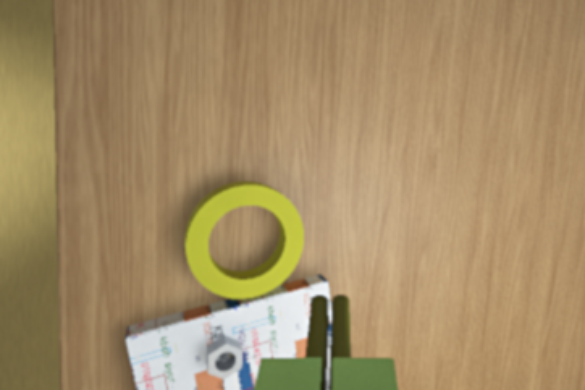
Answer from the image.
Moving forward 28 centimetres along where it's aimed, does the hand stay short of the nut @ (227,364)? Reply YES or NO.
NO
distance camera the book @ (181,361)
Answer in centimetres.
39.1
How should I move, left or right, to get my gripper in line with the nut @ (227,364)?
left
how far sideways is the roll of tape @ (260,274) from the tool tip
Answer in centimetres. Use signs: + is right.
-7.8
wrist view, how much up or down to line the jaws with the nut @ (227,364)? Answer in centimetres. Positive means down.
+23.6
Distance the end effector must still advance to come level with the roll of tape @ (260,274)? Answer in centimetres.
22.8
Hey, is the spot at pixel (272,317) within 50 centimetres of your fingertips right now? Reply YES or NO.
YES
